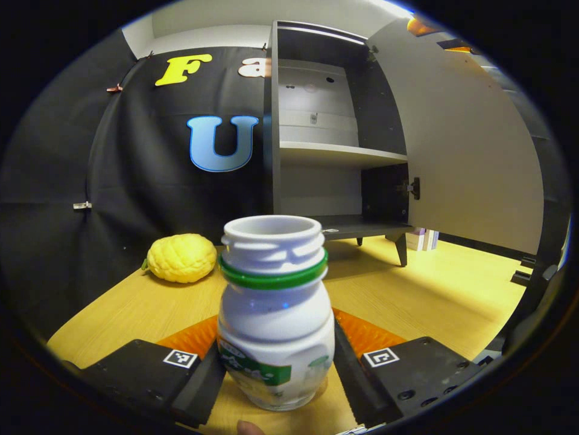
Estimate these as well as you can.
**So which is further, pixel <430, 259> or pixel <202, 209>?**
pixel <202, 209>

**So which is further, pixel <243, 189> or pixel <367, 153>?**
pixel <243, 189>

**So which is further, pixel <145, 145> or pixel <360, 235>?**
pixel <145, 145>

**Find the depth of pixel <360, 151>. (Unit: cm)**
38.6 cm

